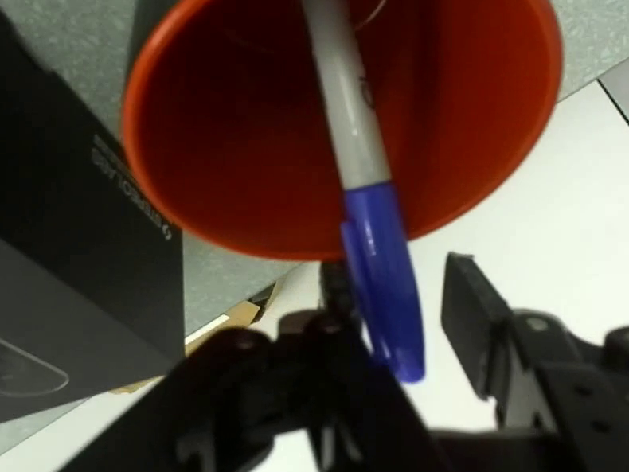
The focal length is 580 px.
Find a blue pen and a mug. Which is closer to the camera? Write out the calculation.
Blue pen: at (380, 271), depth ≈ 13.6 cm
Mug: at (247, 111), depth ≈ 17.3 cm
Compare the depths: 13.6 < 17.3
Closer: blue pen
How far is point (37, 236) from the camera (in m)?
0.161
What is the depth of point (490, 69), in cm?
13.8
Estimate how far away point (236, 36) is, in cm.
18.1
